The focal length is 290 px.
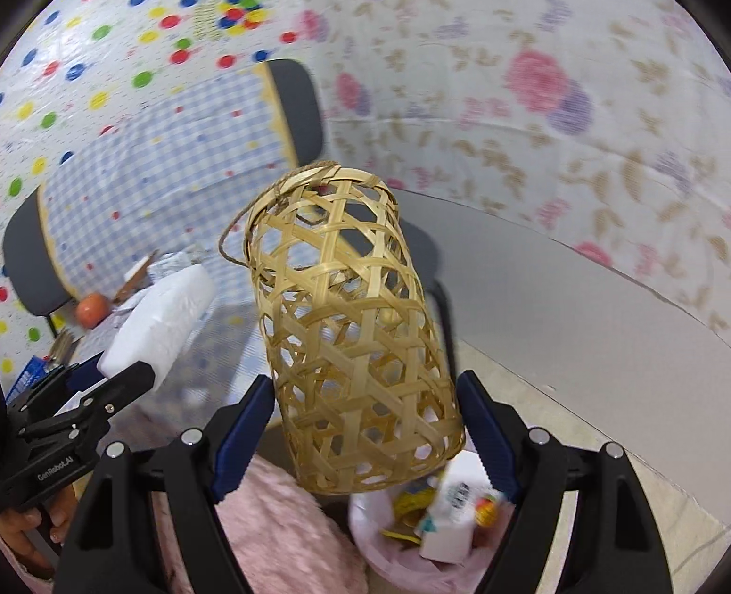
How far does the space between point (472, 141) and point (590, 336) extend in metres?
0.44

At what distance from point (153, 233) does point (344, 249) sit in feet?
1.76

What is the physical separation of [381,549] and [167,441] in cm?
28.0

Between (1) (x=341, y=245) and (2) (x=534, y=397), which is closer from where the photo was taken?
(1) (x=341, y=245)

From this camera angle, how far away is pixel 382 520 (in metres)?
0.32

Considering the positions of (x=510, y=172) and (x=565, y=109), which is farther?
(x=510, y=172)

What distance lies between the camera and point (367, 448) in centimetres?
8.0

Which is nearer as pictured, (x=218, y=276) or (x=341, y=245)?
(x=341, y=245)

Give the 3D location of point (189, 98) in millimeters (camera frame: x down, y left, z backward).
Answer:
(-393, 344, -392)

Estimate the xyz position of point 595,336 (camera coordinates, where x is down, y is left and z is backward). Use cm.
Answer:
(7.3, -44.7, -43.3)

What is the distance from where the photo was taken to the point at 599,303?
1.309 ft

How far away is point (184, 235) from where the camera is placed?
0.49m

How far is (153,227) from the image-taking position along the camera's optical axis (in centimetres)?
44.3

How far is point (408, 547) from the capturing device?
317 millimetres

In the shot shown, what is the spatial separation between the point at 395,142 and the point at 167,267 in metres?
0.56

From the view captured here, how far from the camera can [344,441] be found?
0.264ft

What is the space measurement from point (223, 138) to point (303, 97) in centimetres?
17.7

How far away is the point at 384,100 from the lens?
1.836ft

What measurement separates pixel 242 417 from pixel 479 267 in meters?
0.63

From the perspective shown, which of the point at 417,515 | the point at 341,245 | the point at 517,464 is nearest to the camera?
the point at 517,464

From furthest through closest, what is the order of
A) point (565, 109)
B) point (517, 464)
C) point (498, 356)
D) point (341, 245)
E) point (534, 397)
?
point (498, 356) → point (534, 397) → point (565, 109) → point (341, 245) → point (517, 464)

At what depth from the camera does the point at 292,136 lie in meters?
0.49

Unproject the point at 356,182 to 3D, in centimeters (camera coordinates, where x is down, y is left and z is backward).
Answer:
(-5.4, 0.4, -13.1)
